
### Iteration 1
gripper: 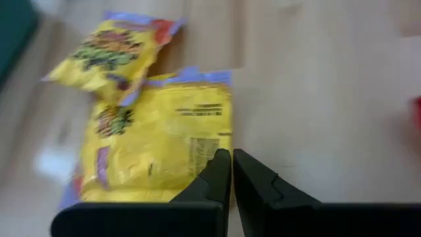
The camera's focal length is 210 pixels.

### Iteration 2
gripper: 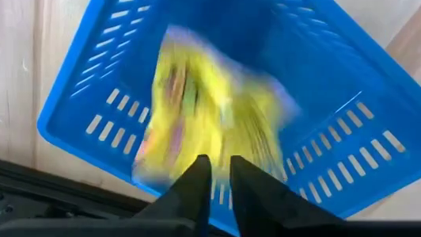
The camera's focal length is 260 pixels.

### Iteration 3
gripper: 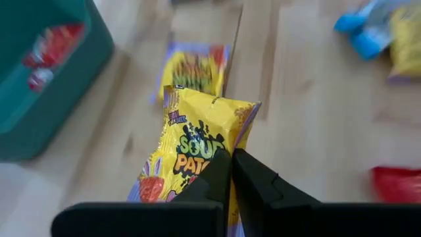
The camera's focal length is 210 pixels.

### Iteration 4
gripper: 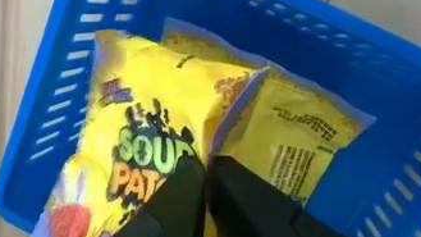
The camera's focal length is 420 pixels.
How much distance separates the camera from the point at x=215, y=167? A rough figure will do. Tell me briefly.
Roughly 10 centimetres.
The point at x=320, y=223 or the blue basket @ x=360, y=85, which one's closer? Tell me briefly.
Should be the point at x=320, y=223.
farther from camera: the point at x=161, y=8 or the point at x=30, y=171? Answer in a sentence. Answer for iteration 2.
The point at x=30, y=171 sits farther back.
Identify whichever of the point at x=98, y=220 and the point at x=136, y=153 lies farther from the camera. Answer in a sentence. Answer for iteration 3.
The point at x=136, y=153 sits farther back.
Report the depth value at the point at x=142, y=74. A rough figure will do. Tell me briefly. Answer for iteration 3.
Depth: 24 centimetres.
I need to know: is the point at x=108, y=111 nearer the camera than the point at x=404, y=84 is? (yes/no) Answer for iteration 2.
no
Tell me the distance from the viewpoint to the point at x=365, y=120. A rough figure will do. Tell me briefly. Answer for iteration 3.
Approximately 18 centimetres.
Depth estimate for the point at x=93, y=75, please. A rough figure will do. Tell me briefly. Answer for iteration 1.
Estimated at 13 centimetres.
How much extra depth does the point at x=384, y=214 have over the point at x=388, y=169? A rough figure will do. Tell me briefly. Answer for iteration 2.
Around 10 centimetres deeper.
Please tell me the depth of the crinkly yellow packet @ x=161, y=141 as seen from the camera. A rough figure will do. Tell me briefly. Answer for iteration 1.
About 11 centimetres from the camera.
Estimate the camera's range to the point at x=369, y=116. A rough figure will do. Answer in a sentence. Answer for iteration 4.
The camera is 18 centimetres from the point at x=369, y=116.
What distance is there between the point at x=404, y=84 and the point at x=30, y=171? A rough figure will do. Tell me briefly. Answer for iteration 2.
About 25 centimetres apart.
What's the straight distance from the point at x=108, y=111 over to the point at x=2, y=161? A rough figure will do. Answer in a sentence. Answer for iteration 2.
I get 13 centimetres.
